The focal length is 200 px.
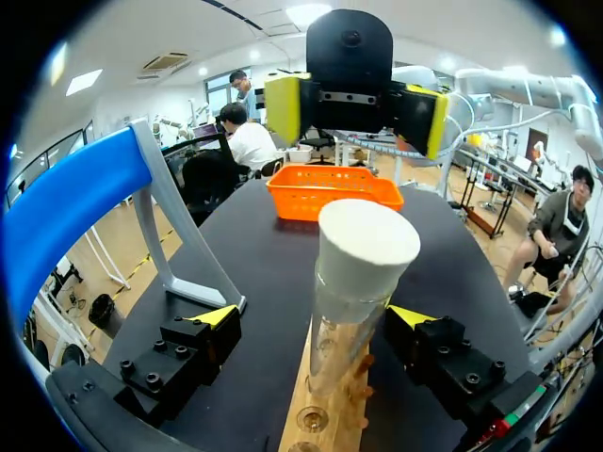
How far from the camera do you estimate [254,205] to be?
20.64 inches

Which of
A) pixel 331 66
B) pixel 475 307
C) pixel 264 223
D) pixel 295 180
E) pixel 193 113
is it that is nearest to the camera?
pixel 331 66

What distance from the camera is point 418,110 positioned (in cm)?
9.1

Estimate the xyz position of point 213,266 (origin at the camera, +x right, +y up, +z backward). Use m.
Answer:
(-0.119, -0.038, -0.221)

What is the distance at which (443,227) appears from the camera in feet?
1.40

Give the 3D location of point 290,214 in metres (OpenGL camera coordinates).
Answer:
(-0.045, 0.047, -0.443)

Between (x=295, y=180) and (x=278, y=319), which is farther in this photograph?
(x=295, y=180)

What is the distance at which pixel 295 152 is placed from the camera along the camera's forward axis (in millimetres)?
3438

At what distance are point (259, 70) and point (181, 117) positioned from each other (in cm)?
242.7

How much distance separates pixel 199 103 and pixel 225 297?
21.545 feet

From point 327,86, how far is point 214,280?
0.24 m

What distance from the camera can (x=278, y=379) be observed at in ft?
0.61

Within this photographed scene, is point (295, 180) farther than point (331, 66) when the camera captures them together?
Yes

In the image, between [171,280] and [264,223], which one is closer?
[171,280]

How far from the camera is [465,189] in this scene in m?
1.88

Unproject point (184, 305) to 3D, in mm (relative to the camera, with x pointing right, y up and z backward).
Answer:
(-206, -114, -263)

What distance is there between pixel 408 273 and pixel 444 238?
167 millimetres

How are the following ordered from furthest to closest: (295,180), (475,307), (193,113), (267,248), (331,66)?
(193,113), (295,180), (267,248), (475,307), (331,66)

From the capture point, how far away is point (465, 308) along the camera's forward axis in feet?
0.78

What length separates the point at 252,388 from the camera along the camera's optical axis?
0.567 feet

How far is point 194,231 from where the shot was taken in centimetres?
19.8

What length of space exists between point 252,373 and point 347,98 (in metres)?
0.29

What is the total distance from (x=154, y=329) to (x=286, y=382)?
226 millimetres
